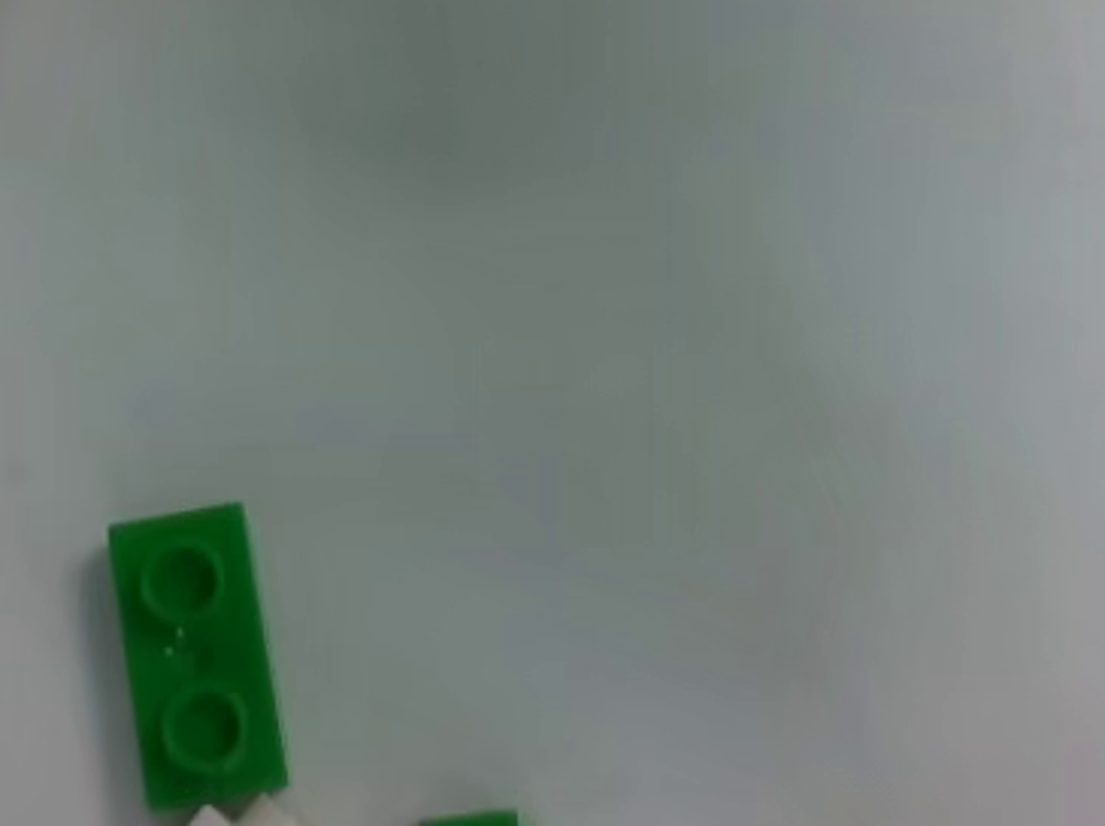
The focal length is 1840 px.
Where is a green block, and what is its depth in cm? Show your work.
Position in the image: (183, 570)
Edge pixels: (171, 516), (219, 800)
Size in pixels = sqrt((219 - 171)^2 + (800 - 516)^2) = 288 px
True size ≈ 3.2 cm
Depth = focal length * true size / size in pixels = 1840 * 3.2 / 288 = 20.4 cm
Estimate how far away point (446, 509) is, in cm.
21.9
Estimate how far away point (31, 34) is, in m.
0.235
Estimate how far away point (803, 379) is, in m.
0.221
